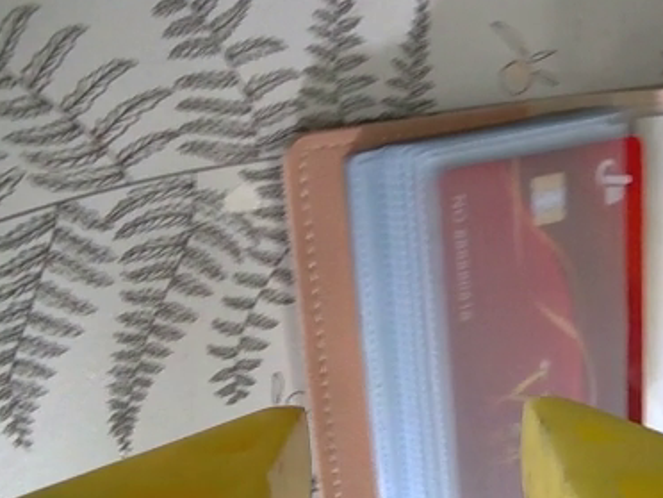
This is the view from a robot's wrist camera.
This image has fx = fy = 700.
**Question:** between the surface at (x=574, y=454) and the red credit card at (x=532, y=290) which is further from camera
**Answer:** the red credit card at (x=532, y=290)

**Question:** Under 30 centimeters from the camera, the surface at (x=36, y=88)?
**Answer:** yep

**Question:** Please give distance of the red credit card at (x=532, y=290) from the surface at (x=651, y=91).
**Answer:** 5.9 centimeters

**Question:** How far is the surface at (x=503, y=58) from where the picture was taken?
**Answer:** 15.2 centimeters

